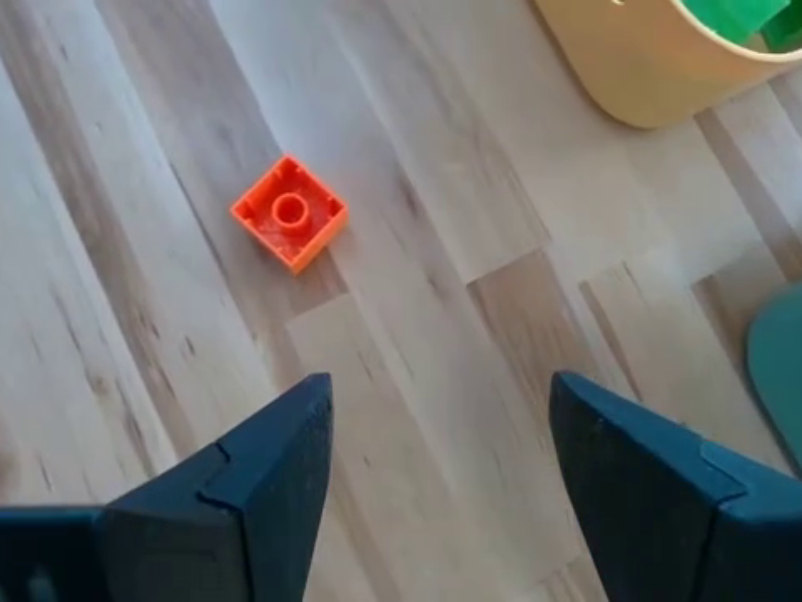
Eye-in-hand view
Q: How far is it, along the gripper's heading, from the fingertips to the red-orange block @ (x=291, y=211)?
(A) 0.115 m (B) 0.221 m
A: A
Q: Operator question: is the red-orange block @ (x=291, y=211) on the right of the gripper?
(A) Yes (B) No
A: B
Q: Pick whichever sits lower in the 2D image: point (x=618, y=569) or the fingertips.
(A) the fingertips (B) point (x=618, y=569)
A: B
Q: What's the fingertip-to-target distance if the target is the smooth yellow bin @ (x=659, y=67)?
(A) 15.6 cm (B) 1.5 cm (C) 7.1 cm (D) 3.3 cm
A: A
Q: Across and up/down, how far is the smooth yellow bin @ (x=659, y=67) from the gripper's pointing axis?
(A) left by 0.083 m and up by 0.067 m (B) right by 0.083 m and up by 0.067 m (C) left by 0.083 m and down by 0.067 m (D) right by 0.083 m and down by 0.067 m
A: B
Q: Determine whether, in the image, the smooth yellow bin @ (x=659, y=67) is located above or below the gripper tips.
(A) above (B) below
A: A
